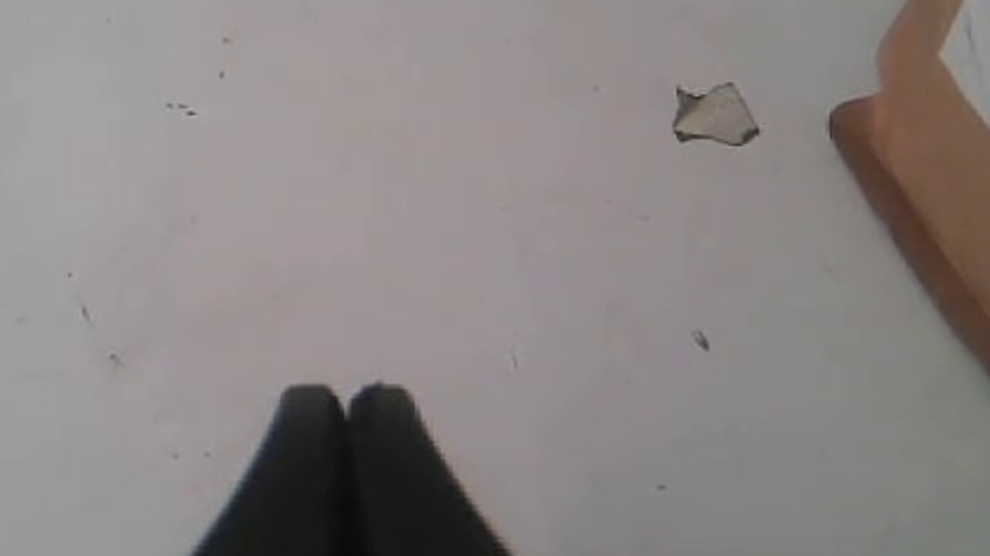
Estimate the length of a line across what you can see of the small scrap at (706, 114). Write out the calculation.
Actual span ~ 1.7 cm
Opposite edges: (675, 114), (750, 114)
Span in pixels = 750 - 675 = 75 px
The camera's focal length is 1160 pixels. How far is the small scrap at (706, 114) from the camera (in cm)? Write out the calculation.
Depth = focal length * actual span / span in pixels = 1160 * 1.7 / 75 = 26.3 cm
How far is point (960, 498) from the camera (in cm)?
20.9
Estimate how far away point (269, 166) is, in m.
0.278
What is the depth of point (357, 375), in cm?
23.7
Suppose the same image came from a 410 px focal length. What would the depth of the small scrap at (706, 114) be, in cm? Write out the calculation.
Depth = focal length * actual span / span in pixels = 410 * 1.7 / 75 = 9.3 cm
